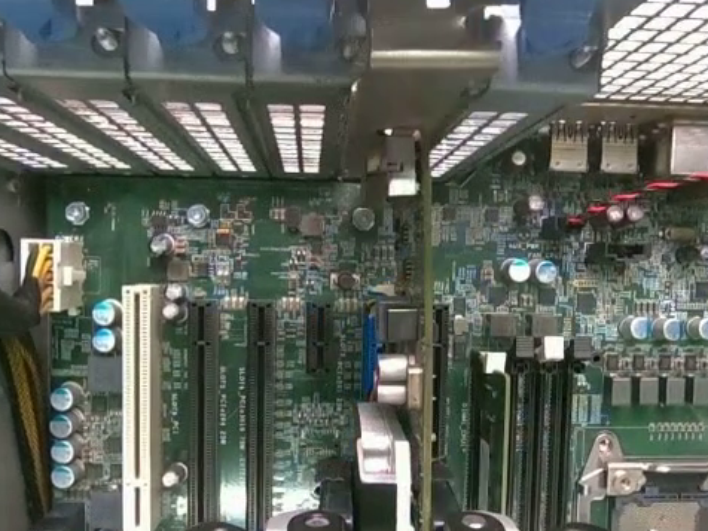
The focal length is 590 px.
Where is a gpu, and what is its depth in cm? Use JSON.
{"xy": [383, 499], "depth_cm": 11.9}
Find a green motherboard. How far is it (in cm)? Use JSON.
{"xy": [246, 255], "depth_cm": 20.9}
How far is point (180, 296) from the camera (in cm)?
20.1
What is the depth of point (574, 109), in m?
0.18
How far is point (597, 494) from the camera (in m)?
0.22
